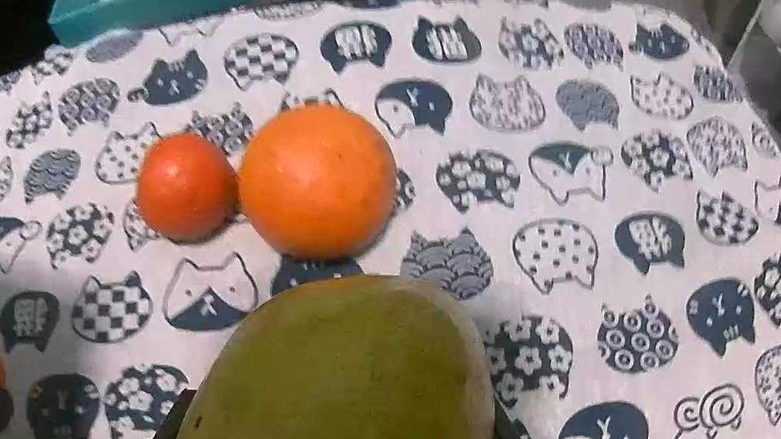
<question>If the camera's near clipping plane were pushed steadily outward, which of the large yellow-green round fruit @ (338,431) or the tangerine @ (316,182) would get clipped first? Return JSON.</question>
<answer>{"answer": "the large yellow-green round fruit"}</answer>
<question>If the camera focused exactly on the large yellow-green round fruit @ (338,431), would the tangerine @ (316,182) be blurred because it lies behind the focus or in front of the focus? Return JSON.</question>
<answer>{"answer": "behind the focus"}</answer>
